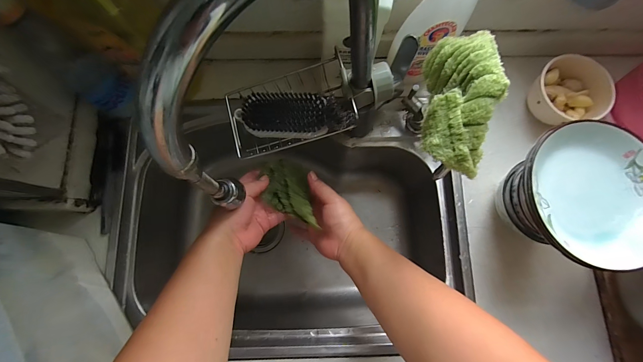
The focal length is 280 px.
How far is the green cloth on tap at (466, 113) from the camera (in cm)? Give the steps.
Endpoints: (486, 30), (438, 161)
Real span: about 12.8 cm
Apparent span = sqrt((486 - 438)^2 + (161 - 30)^2) = 140 px
Distance from the camera = focal length * real span / apparent span = 280 * 12.8 / 140 = 25.6 cm
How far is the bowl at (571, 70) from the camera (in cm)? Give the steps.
Endpoints: (526, 93), (615, 93)
Real span: about 14.7 cm
Apparent span = 615 - 526 = 89 px
Distance from the camera = focal length * real span / apparent span = 280 * 14.7 / 89 = 46.2 cm
